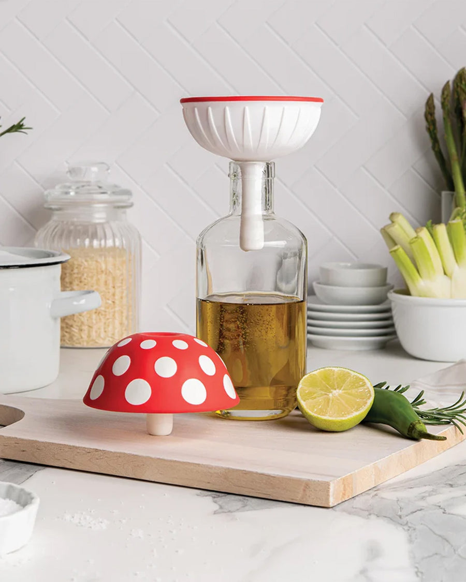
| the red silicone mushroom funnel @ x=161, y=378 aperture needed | 9.5 centimeters |
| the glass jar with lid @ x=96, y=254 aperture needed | 9.9 centimeters |
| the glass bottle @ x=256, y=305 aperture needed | 8.1 centimeters |
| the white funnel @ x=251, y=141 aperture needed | 11.0 centimeters |
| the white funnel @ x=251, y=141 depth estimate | 96.8 centimeters |
